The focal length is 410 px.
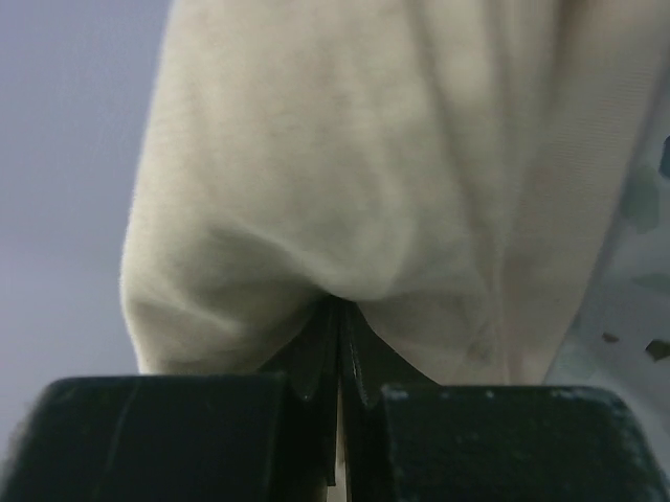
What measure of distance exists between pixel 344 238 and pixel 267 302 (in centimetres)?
3.2

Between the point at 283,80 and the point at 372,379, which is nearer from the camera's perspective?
the point at 372,379

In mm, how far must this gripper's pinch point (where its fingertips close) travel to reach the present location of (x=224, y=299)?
43

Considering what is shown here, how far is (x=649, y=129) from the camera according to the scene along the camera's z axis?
10.0cm

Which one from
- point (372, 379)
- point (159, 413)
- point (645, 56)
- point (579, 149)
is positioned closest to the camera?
point (159, 413)

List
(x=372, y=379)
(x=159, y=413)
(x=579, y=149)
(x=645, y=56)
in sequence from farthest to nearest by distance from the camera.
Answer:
(x=579, y=149)
(x=645, y=56)
(x=372, y=379)
(x=159, y=413)

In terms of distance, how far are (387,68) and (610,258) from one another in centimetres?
8.5

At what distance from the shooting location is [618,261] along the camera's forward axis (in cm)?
11.6

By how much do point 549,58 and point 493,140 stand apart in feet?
0.085

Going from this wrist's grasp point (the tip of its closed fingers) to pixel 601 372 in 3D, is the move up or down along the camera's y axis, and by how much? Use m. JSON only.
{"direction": "down", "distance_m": 0.020}

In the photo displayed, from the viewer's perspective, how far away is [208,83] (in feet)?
0.390

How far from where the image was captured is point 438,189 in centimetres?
12.5

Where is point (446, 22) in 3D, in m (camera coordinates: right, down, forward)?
(0.028, -0.064, 0.112)

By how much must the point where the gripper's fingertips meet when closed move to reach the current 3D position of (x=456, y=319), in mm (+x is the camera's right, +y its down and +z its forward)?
(43, 5, 0)

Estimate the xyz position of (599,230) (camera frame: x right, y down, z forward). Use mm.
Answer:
(78, -8, 124)

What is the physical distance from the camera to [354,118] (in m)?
0.119

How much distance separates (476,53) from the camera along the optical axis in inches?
4.44

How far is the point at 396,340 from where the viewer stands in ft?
0.483

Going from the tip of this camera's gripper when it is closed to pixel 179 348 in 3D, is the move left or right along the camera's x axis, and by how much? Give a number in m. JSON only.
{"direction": "left", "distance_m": 0.050}

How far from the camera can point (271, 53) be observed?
11.7 centimetres

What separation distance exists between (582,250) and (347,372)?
0.305 feet

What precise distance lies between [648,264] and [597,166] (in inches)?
1.21

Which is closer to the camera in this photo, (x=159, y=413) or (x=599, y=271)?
(x=159, y=413)

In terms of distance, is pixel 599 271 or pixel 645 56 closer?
pixel 645 56

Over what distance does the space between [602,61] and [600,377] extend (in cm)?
9.6

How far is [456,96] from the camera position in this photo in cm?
11.7

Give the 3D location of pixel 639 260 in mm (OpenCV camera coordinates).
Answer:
(80, 1, 110)
